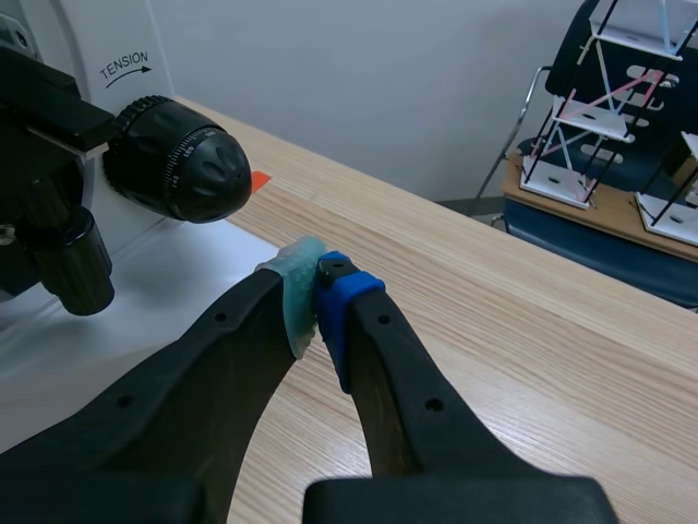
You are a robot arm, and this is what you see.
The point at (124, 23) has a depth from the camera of 19.6 cm.
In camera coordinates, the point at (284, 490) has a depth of 23.2 cm.
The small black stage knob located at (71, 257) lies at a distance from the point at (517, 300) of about 31.6 cm.
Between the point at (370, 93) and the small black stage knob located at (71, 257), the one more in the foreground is the small black stage knob located at (71, 257).
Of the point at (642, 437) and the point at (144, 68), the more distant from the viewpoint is the point at (642, 437).
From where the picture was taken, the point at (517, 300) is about 35.9 cm away.
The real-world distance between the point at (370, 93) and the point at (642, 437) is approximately 102.4 cm.
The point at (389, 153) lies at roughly 129.8 cm from the camera.
